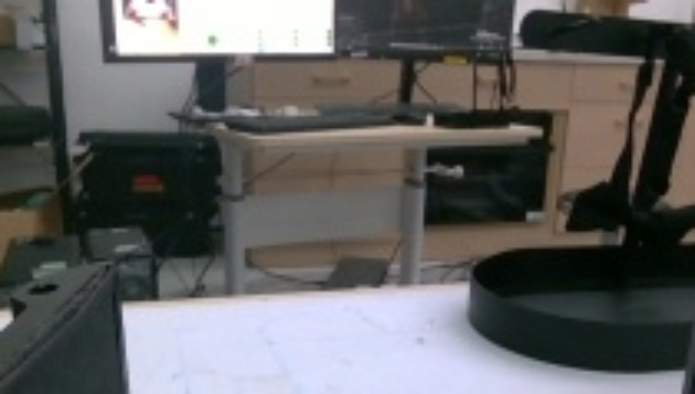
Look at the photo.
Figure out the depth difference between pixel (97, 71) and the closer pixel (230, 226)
around 1.09 meters
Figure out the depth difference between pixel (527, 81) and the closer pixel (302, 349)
around 2.50 meters
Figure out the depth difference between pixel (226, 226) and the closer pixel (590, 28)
around 1.45 meters
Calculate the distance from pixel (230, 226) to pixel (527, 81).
around 1.53 meters
